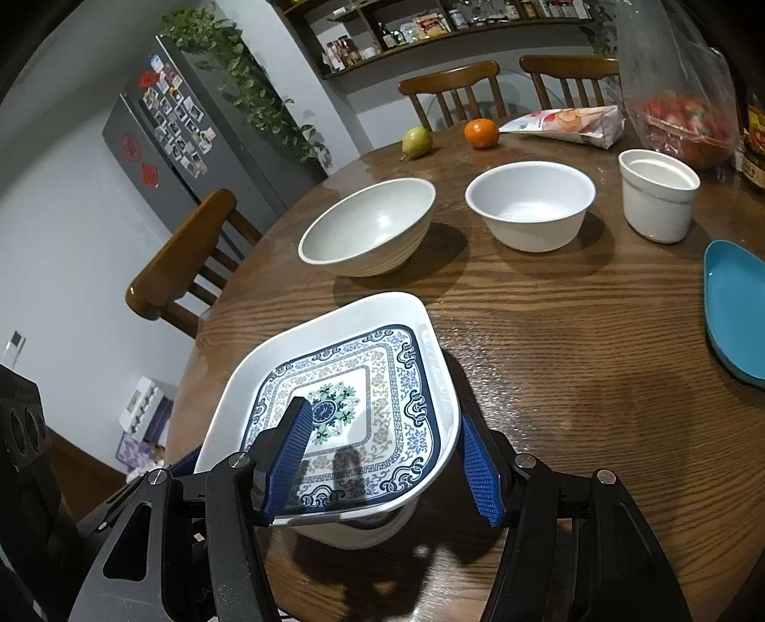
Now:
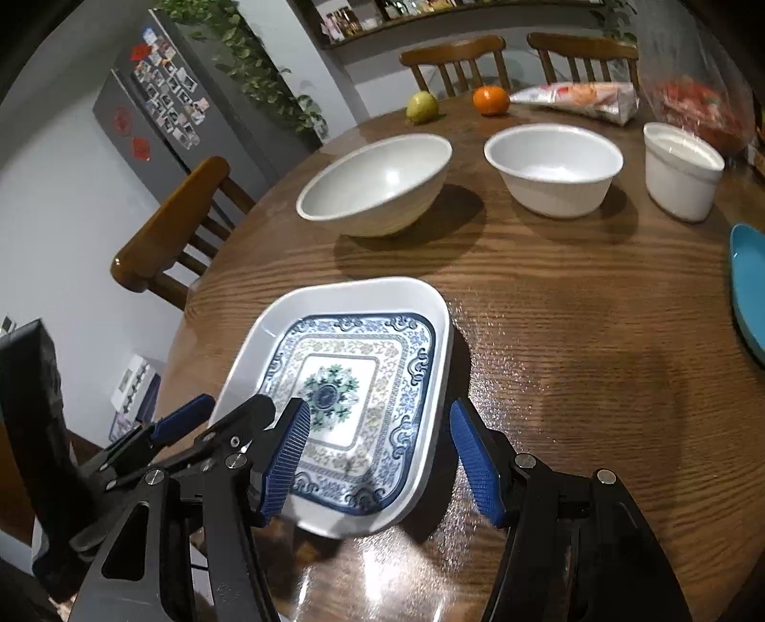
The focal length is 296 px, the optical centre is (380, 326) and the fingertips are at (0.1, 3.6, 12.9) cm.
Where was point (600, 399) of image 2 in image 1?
[564, 421]
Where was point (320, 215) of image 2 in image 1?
[318, 259]
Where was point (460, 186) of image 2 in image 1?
[447, 225]
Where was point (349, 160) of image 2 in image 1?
[344, 203]
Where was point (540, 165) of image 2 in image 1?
[518, 204]
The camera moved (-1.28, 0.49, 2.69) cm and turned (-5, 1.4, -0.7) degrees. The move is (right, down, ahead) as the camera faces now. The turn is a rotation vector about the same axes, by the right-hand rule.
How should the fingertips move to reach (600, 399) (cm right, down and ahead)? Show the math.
Match in image 1: (564, 421)
Lens distortion: too large to triangulate
Depth ~ 11.6 cm
Right of the camera ~ 11.1 cm
Down from the camera ~ 3.7 cm
From the fingertips = (right, down, depth) - fingertips = (11.1, 3.7, 11.6) - (0.1, 3.6, 12.9) = (11.0, 0.1, -1.3) cm
Would the fingertips close on that exact spot? no
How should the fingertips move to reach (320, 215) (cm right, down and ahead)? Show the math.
Match in image 1: (318, 259)
Lens distortion: too large to triangulate
Depth ~ 24.8 cm
Right of the camera ~ -5.4 cm
Down from the camera ~ -10.0 cm
From the fingertips = (right, down, depth) - fingertips = (-5.4, -10.0, 24.8) - (0.1, 3.6, 12.9) = (-5.5, -13.6, 11.9) cm
Would the fingertips close on that exact spot? no
